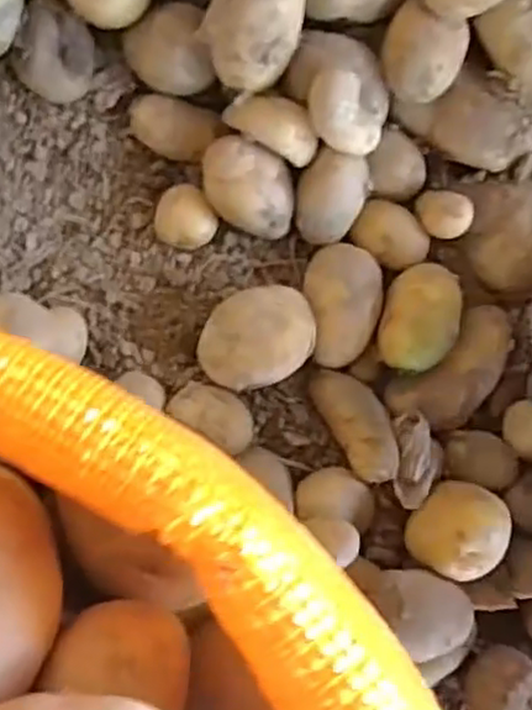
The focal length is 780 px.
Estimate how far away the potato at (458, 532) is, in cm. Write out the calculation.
Opposite edges: (404, 532), (512, 532)
True size ≈ 6.4 cm
Size in the image = 512 − 404 = 108 px
Distance from the camera = focal length × true size / size in the image = 780 × 6.4 / 108 = 46.2 cm
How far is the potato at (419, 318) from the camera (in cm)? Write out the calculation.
Opposite edges: (421, 263), (421, 373)
True size ≈ 6.9 cm
Size in the image = 373 − 263 = 110 px
Distance from the camera = focal length × true size / size in the image = 780 × 6.9 / 110 = 48.9 cm
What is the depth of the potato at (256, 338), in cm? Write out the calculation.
Opposite edges: (197, 341), (315, 341)
True size ≈ 7.2 cm
Size in the image = 315 − 197 = 118 px
Distance from the camera = focal length × true size / size in the image = 780 × 7.2 / 118 = 47.6 cm
